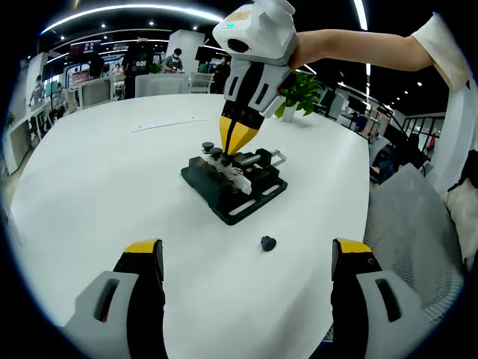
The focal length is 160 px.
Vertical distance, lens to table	17 centimetres
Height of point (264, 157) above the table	4 centimetres
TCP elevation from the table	6 centimetres
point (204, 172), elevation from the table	4 centimetres
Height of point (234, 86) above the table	16 centimetres
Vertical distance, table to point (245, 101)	14 centimetres
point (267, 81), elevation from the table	17 centimetres
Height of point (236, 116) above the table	12 centimetres
